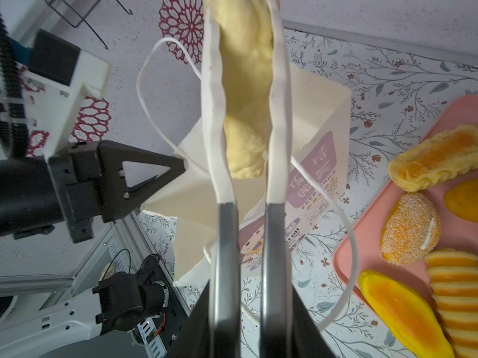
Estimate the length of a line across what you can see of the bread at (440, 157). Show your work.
Actual size ≈ 6.7 cm
Edges: (432, 137), (450, 179)
Apparent size = sqrt((450 - 432)^2 + (179 - 137)^2) = 46 px
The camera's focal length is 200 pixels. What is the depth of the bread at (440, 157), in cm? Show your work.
Distance from the camera = focal length * actual size / apparent size = 200 * 6.7 / 46 = 29.1 cm
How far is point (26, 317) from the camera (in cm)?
29.1
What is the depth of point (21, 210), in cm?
14.8
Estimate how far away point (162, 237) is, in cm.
53.7
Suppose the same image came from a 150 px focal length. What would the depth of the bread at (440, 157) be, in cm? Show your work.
Distance from the camera = focal length * actual size / apparent size = 150 * 6.7 / 46 = 21.8 cm
